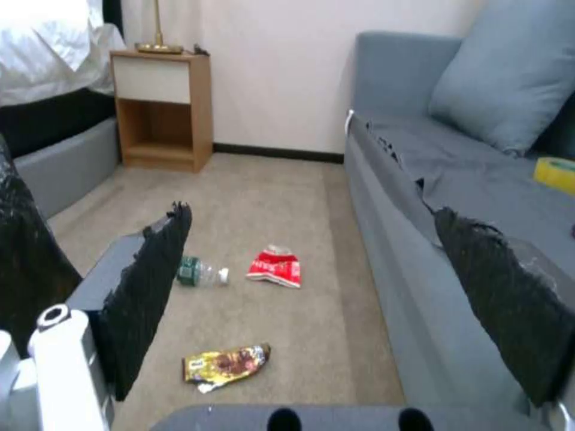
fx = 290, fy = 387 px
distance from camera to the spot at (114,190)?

1.33 meters

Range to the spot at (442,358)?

0.44 meters

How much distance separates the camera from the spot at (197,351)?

0.70 meters

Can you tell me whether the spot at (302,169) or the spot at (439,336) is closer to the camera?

the spot at (439,336)

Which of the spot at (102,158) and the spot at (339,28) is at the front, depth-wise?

the spot at (102,158)

